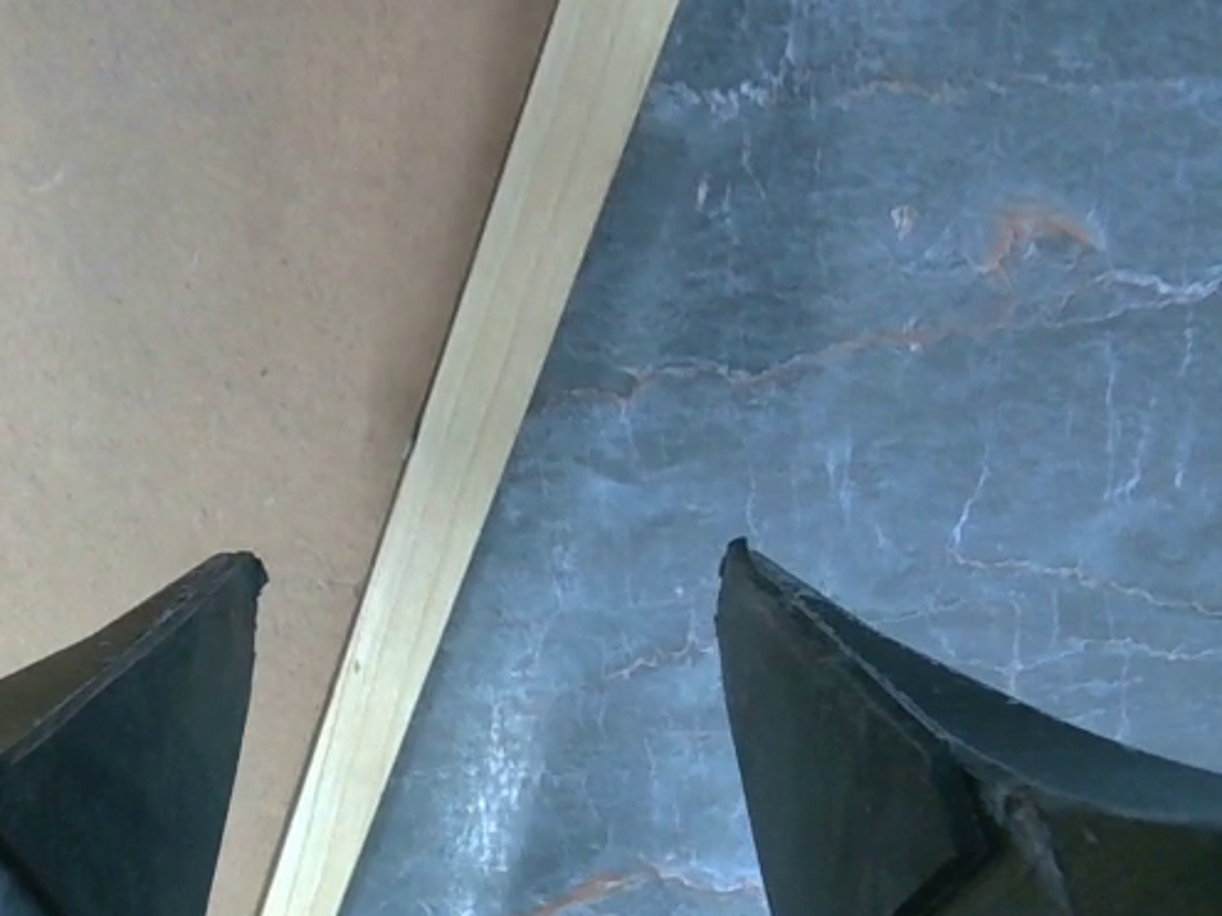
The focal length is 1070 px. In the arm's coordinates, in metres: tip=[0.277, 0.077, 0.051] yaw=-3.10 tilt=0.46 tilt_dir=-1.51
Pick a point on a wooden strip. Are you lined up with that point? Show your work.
Wooden strip: pixel (460, 425)
Spot straight below the gripper: (489, 446)
Error right in the image ≈ -0.005 m
Error up in the image ≈ 0.004 m
Image right, in the arm's axes = (cos(yaw), sin(yaw)) = (cos(-3.10), sin(-3.10)) = (-0.999, -0.042)
Image up, in the arm's axes = (-sin(yaw), cos(yaw)) = (0.042, -0.999)
Move = error right × image right + error up × image up = -0.005 × (-0.999, -0.042) + 0.004 × (0.042, -0.999) = (0.005, -0.004) m
Goal = tip + move = (0.277, 0.077) + (0.005, -0.004) = (0.282, 0.073) m
Length of the move = √(0.005² + (-0.004)²) = 0.006 m
Lined up (within 0.02 m)? 0.006 < 0.02, so yes
